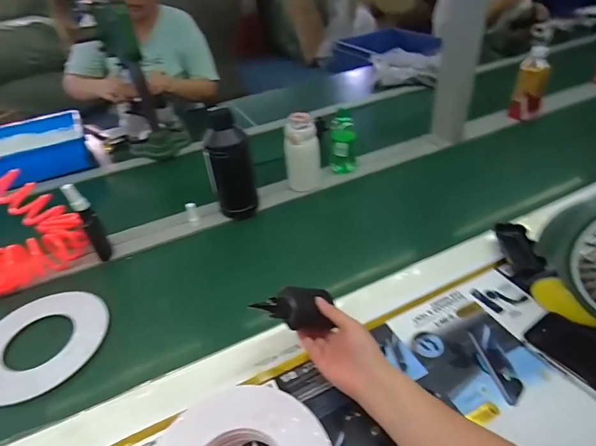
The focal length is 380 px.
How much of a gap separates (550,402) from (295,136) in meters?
0.60

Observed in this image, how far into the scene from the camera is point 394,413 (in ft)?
1.34

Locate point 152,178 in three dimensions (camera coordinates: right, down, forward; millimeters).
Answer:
(-406, -125, 1048)

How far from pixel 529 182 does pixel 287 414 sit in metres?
1.04

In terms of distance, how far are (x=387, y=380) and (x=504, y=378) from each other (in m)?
0.17

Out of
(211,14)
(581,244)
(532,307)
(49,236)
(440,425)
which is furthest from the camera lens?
(211,14)

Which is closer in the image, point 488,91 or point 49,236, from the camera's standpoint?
point 49,236

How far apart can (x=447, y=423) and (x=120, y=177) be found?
3.117 ft

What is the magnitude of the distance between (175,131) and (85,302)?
0.65 metres

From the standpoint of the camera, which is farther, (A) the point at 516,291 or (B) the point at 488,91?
(B) the point at 488,91

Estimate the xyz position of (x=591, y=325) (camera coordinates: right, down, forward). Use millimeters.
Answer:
(398, 139, 510)

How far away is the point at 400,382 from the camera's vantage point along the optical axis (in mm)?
418

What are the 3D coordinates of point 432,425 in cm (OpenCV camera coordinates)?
(14.0, 21.0, 38.9)

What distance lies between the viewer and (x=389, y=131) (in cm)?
159.1

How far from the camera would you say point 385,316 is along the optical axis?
0.56m

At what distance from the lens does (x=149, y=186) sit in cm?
104.6

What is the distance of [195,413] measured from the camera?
0.43m

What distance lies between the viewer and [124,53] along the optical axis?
94.5 centimetres

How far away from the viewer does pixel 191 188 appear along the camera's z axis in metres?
1.08

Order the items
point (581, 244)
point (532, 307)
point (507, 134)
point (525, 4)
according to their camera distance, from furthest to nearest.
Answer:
point (525, 4), point (507, 134), point (532, 307), point (581, 244)

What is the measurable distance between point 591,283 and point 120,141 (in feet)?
3.81

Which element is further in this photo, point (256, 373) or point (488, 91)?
point (488, 91)

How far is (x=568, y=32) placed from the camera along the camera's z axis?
73.72 inches
